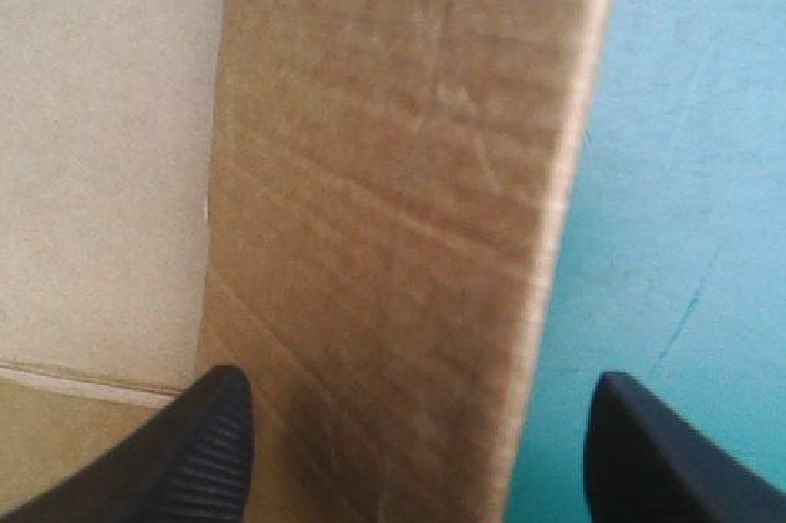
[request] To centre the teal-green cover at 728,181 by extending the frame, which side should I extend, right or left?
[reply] right
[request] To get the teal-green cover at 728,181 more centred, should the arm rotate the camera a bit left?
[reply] no
